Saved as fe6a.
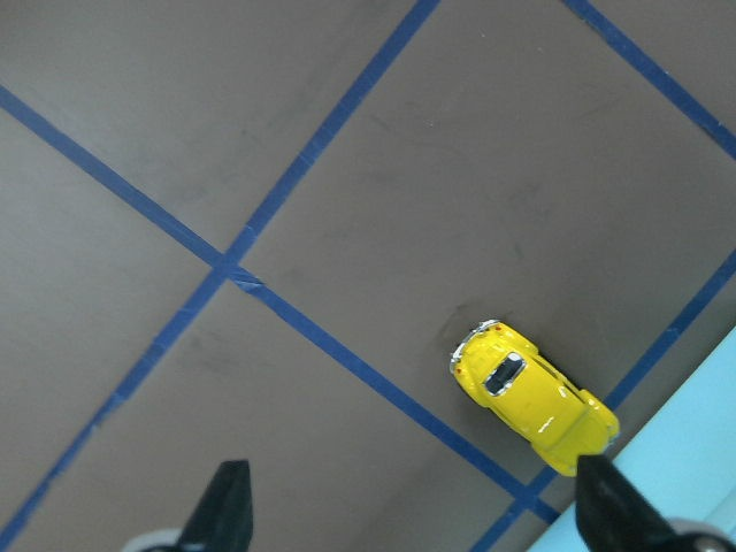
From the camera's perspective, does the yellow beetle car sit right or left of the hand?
right

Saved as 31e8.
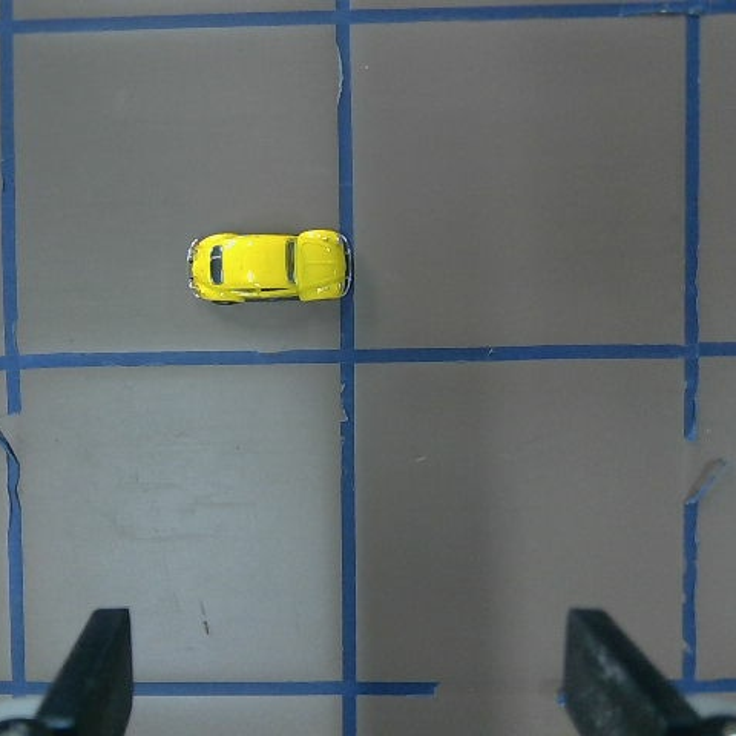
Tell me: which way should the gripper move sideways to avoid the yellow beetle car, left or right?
right

